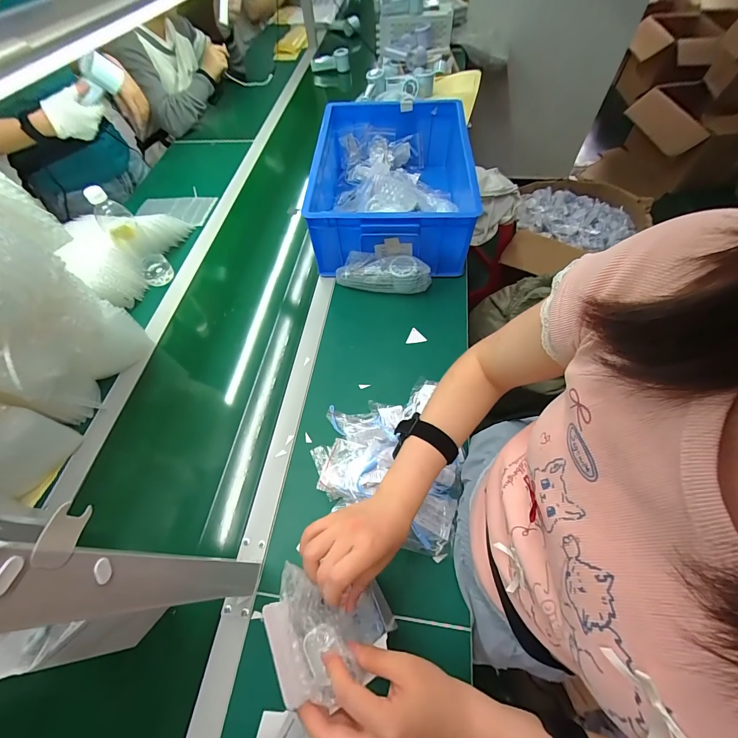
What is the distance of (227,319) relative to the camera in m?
0.777

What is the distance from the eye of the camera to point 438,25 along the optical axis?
1.131 meters

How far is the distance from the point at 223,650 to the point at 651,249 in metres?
0.631

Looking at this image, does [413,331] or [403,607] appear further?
[413,331]

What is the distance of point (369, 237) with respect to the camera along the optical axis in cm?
67.7

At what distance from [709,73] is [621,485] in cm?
260.2

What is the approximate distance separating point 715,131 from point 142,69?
244.8 cm

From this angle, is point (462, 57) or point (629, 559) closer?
point (629, 559)

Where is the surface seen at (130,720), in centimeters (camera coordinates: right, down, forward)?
(-53.5, 78.8, 76.1)

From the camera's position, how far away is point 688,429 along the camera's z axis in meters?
0.161

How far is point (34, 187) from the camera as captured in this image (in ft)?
2.860

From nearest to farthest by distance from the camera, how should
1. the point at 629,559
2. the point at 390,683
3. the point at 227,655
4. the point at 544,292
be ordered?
the point at 629,559 < the point at 390,683 < the point at 227,655 < the point at 544,292

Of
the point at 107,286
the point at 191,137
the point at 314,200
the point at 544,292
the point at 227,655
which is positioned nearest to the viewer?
the point at 227,655

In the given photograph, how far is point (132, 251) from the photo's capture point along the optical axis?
2.425 feet

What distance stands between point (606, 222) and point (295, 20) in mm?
1587

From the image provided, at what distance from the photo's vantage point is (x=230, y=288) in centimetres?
124.6

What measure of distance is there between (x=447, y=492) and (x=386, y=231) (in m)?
0.486

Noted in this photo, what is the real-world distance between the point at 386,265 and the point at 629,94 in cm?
231.7

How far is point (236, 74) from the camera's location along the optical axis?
4.715 ft

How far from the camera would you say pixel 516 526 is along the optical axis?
1.005 feet

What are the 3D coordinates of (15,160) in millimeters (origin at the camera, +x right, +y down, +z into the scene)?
(-873, -516, 839)

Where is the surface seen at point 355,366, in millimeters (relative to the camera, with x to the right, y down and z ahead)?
(-26, -5, 677)

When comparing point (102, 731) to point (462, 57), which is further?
point (462, 57)
